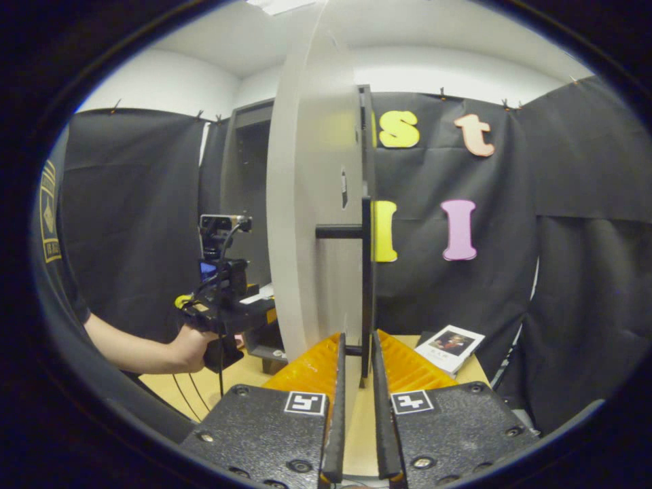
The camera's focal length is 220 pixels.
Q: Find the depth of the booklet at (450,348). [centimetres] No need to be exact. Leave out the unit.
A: 50
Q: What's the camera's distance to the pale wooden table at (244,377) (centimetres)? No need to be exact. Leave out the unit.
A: 59
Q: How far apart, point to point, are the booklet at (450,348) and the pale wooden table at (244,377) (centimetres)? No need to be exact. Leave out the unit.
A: 70
